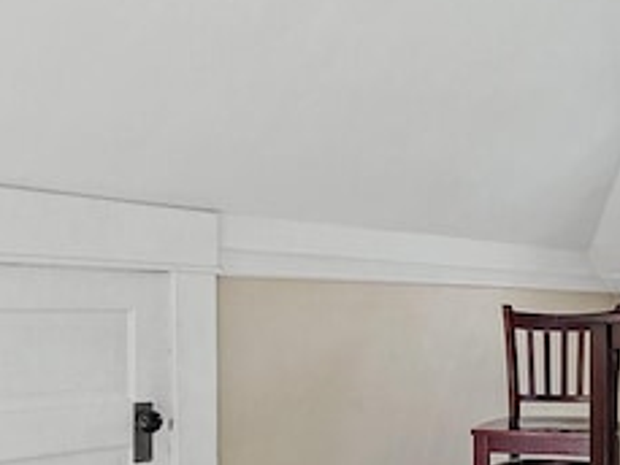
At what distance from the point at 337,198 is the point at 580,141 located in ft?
3.23

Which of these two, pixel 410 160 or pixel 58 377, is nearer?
pixel 58 377

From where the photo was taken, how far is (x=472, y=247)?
287 centimetres

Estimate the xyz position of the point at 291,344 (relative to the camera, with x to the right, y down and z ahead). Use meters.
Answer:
(-0.04, 0.35, 2.37)

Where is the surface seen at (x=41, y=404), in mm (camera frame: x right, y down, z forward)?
(-600, 415, 1957)

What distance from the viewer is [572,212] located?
10.1ft

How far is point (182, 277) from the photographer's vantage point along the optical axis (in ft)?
7.09

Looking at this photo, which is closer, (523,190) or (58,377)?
(58,377)

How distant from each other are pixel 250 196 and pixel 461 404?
3.84 ft

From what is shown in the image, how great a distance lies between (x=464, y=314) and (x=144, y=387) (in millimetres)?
1262

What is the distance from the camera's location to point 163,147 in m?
2.00

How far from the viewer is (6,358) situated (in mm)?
1928

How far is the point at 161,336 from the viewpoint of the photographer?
2.14 meters

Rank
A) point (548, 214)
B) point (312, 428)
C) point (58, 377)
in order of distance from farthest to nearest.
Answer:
point (548, 214) → point (312, 428) → point (58, 377)

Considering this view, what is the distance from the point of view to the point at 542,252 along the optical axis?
3.19 m

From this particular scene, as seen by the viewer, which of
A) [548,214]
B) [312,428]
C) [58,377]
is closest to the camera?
[58,377]

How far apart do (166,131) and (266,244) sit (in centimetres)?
49

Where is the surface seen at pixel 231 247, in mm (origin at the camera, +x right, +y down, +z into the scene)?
(-196, 52, 2271)

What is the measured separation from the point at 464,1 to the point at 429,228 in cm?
89

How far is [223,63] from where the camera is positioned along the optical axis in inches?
74.9

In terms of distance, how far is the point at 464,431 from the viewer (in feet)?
9.14

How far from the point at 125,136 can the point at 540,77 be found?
4.01ft
